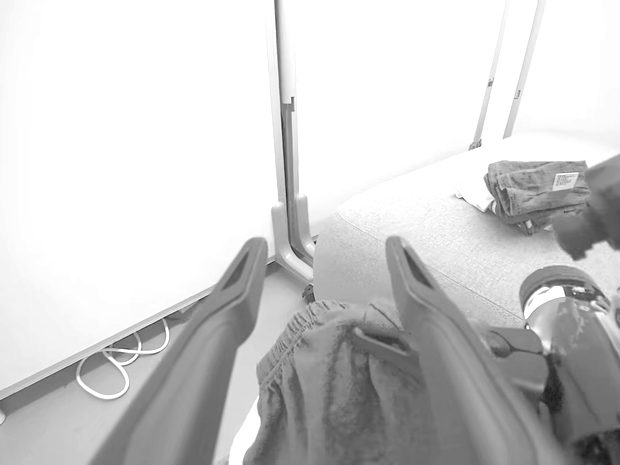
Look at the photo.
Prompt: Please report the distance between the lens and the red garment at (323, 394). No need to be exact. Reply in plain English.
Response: Approximately 6 inches.

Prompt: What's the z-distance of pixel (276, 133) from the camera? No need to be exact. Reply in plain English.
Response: About 30 inches.

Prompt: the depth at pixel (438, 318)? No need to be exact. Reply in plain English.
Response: Roughly 3 inches from the viewpoint.

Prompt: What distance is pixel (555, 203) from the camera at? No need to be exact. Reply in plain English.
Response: 15 inches, roughly.

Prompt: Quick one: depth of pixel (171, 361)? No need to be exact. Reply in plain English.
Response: Somewhere near 3 inches.

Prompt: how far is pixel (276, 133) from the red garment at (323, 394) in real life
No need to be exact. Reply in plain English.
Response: I'd say 28 inches.

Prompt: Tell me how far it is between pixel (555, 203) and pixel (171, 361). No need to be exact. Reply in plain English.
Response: They're about 19 inches apart.

